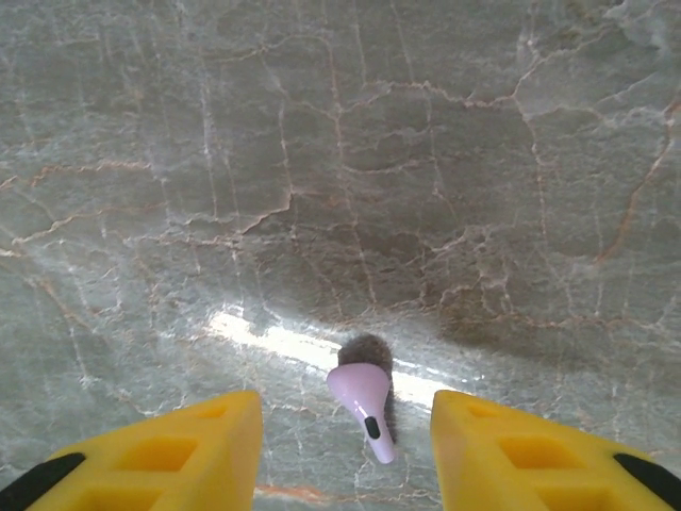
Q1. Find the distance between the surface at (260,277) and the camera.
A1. 117 millimeters from the camera.

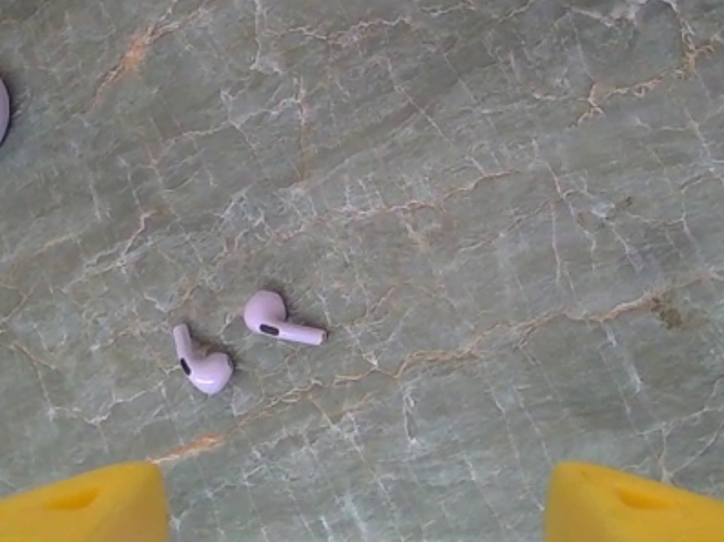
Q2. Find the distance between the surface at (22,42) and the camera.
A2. 329 millimeters from the camera.

